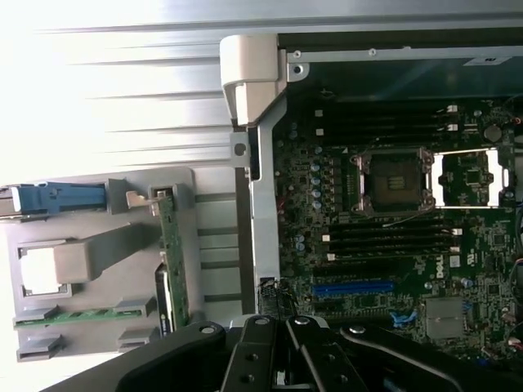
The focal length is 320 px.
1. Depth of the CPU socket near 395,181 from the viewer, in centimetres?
36 cm
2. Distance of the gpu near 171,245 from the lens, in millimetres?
307 mm
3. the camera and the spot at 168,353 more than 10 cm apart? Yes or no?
No
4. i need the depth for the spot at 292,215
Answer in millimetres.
358 mm
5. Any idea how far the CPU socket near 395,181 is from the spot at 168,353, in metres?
0.33 m
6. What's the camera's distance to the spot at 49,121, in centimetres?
37 cm
